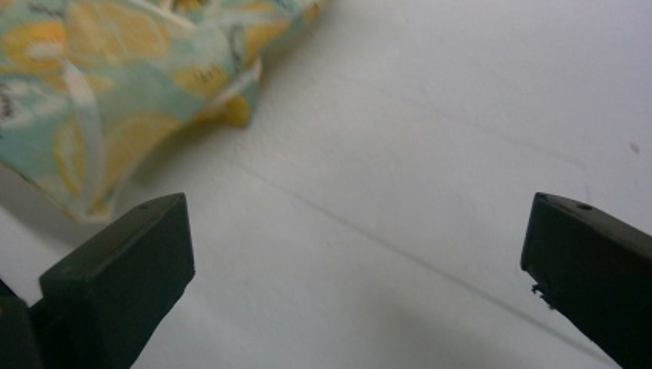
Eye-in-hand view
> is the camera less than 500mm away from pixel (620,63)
yes
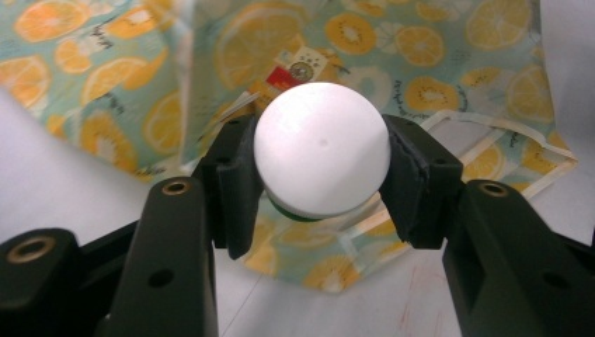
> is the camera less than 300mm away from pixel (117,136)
yes
